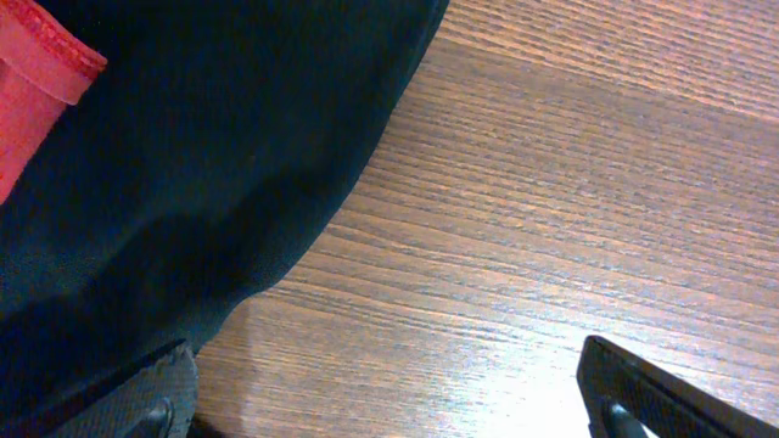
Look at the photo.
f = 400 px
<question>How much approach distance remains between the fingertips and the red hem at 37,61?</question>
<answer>~3.6cm.</answer>
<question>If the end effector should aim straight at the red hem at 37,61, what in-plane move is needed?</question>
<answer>8.9cm to the left, 6.5cm up.</answer>
